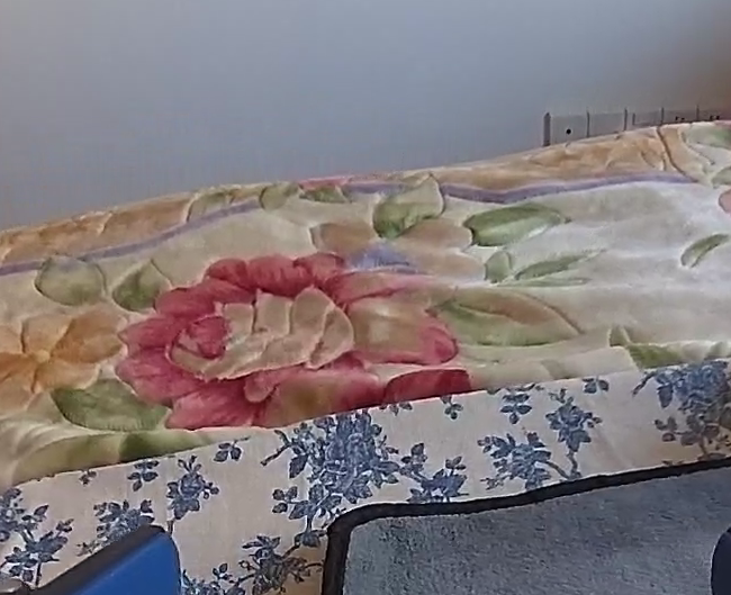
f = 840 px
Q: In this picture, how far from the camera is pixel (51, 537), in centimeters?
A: 42.8 centimeters.
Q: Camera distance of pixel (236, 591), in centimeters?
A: Somewhere near 38.0 centimeters.
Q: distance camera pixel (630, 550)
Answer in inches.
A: Its depth is about 14.3 inches.
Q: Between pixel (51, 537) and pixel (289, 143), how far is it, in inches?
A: Just about 49.6 inches.
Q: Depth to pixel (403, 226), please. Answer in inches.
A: It's 31.1 inches away.
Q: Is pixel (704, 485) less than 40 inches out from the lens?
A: Yes
